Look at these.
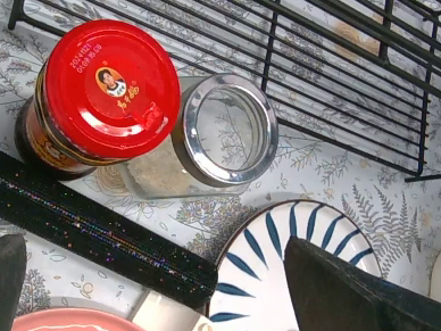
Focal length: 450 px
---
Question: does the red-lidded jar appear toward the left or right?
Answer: left

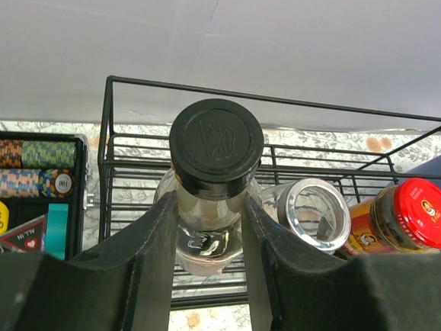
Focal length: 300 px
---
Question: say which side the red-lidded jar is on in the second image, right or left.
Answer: right

